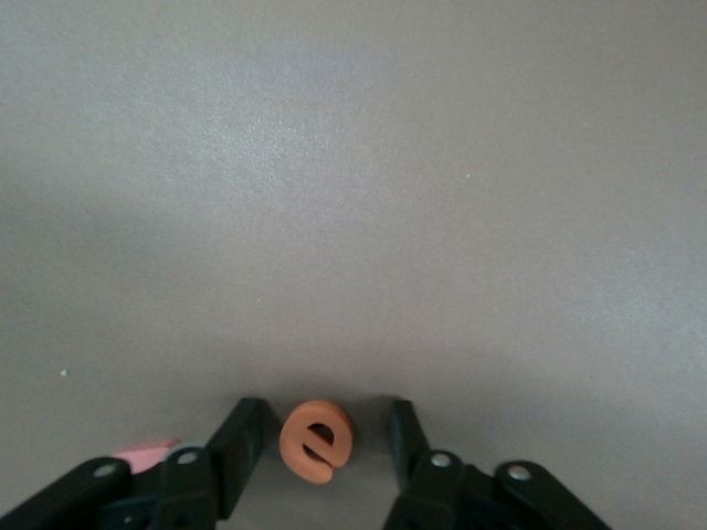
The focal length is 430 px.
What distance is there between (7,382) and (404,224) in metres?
0.158

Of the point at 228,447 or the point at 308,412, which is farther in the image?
the point at 308,412

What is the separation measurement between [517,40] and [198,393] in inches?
7.00

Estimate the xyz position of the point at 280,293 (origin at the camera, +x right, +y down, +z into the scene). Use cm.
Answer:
(-2.8, 1.0, 15.7)

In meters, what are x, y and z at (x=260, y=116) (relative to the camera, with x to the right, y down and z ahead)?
(-0.036, -0.056, 0.159)

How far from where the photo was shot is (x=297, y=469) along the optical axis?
0.486 ft

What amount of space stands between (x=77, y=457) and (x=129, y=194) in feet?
0.324

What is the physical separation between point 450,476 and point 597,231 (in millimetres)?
106

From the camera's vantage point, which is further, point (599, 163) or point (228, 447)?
point (599, 163)

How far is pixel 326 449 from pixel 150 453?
2.43 inches

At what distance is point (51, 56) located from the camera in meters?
0.160

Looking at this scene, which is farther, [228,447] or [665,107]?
[665,107]

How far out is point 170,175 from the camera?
15.9cm

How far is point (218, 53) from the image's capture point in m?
0.160

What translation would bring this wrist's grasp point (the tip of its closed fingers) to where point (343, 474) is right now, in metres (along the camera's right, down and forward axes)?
(0.006, 0.016, -0.008)

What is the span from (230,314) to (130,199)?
0.057m

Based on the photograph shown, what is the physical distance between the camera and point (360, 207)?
158 mm

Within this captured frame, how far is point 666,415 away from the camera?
15.6 cm

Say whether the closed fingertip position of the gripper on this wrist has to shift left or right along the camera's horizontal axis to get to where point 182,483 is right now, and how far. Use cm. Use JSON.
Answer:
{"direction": "left", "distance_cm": 3.2}

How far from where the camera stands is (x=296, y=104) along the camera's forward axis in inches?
6.28

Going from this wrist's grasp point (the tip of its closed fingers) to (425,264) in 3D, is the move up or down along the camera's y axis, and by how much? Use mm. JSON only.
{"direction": "up", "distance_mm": 61}

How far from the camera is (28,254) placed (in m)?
0.158

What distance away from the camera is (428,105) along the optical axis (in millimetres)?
159

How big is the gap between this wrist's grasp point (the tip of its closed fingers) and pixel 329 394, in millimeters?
15

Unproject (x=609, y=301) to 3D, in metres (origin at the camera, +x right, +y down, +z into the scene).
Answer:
(0.093, 0.013, 0.157)
